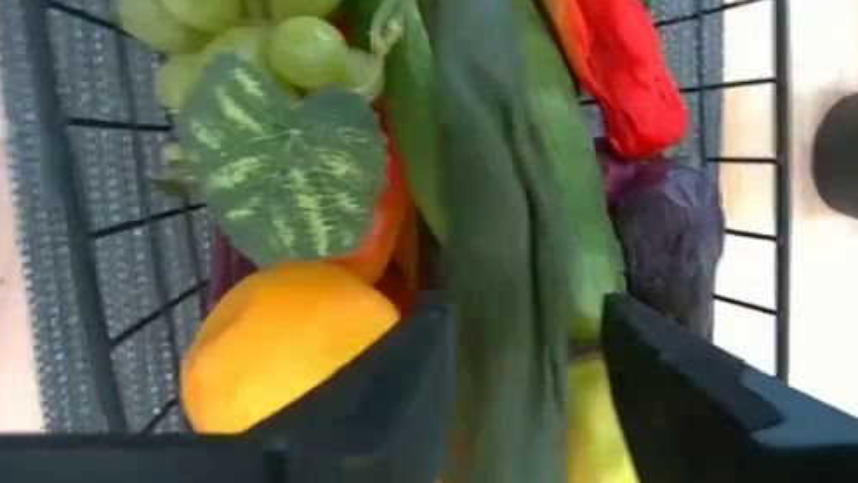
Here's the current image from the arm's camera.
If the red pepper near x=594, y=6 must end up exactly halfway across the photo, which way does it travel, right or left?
left
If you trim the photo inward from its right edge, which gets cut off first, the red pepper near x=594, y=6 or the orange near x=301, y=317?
the red pepper
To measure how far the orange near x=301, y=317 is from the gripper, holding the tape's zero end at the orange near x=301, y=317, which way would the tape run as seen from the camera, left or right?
right
